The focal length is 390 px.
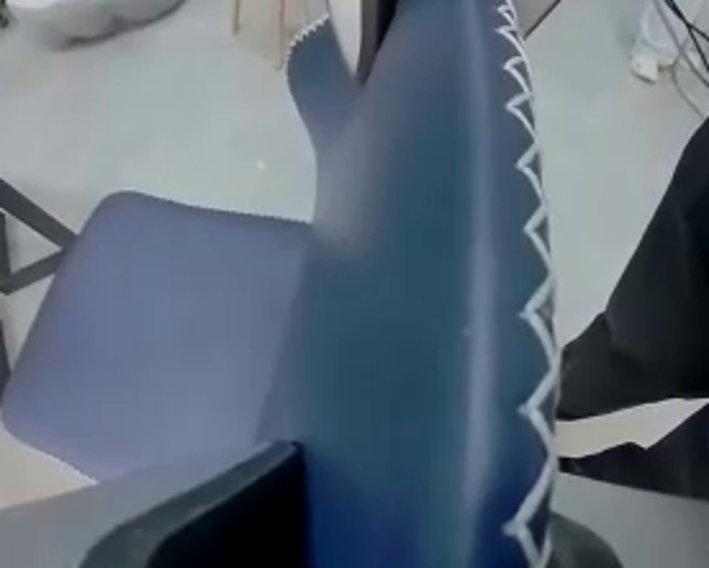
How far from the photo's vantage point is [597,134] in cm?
122.1

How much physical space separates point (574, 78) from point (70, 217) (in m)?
1.946

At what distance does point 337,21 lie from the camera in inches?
5.91

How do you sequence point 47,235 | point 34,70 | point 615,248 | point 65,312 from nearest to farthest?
point 65,312 → point 47,235 → point 615,248 → point 34,70

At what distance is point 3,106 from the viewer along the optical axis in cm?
127.2

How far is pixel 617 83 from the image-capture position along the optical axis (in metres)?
1.359

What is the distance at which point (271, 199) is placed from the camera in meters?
1.079

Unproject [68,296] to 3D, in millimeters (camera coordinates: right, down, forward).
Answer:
(-391, 24, 457)

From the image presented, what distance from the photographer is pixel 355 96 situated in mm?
180

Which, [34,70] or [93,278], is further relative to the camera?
[34,70]

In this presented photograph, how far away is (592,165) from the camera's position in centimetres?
115.7

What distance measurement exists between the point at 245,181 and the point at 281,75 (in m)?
0.514

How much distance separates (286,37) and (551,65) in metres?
1.103

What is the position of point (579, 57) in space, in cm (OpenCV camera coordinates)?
(100.9, -98.0, 142.0)

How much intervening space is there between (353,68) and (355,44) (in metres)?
0.011

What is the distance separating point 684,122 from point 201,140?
76.15 inches

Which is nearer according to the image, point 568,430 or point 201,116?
point 568,430

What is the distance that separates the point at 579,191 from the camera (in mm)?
1111

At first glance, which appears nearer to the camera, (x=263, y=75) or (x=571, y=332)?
(x=571, y=332)

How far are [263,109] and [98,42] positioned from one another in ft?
3.552

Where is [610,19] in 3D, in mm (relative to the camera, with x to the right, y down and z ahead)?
(1405, -1395, 1609)

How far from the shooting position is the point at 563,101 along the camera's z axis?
1284mm

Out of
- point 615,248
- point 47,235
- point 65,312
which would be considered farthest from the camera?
point 615,248
